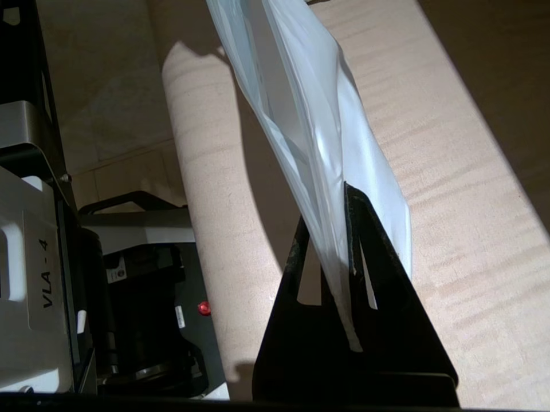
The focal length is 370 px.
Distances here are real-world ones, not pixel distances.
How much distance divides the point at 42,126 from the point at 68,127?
915 mm

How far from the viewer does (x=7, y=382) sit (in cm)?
26.8

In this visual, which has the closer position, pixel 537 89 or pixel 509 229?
pixel 509 229

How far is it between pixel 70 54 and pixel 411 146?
1398mm

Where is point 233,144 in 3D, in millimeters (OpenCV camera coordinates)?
(-27, -41, 252)

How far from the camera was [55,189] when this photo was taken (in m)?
0.388

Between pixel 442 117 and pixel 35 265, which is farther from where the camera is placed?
pixel 35 265

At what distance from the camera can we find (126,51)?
1.279 meters

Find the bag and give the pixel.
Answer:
[308, 125]

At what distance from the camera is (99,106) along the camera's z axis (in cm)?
121.4

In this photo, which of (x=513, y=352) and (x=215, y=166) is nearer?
(x=513, y=352)

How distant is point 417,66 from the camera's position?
26.2 centimetres

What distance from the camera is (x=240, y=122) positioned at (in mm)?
257

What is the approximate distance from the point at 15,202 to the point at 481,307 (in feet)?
1.138

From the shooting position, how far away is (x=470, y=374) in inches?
7.44

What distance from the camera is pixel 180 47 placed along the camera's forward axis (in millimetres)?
289

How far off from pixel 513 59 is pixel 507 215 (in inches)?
4.93

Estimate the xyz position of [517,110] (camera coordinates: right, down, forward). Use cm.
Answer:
(16.7, -6.6, 24.4)
